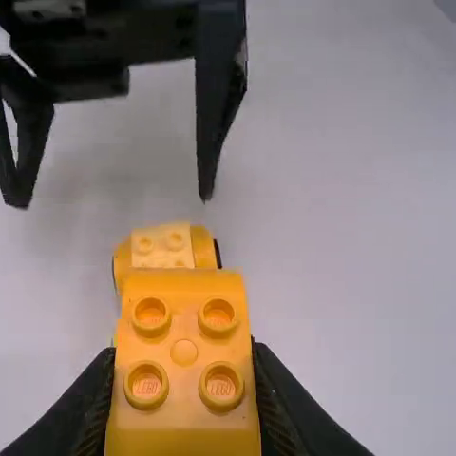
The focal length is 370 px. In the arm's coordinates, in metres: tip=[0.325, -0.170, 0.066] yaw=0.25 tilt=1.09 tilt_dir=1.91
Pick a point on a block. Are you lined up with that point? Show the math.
Block: at (182, 357)
Where the gripper would land if it went straight down: (184, 366)
Offset right in the picture ~ 0.003 m
Offset up in the picture ~ -0.002 m
Picture right, in the arm's axes = (cos(yaw), sin(yaw)) = (cos(0.25), sin(0.25)) = (0.969, 0.247)
Picture up, in the arm's axes = (-sin(yaw), cos(yaw)) = (-0.247, 0.969)
Move = offset right * picture right + offset up * picture up = 0.003 * (0.969, 0.247) + (-0.002) * (-0.247, 0.969) = (0.003, -0.001) m
Target = tip + move = (0.325, -0.170) + (0.003, -0.001) = (0.328, -0.171) m
Length of the move = sqrt(0.003**2 + (-0.001)**2) = 0.003 m
Lined up (within 0.02 m)? 0.003 < 0.02, so yes
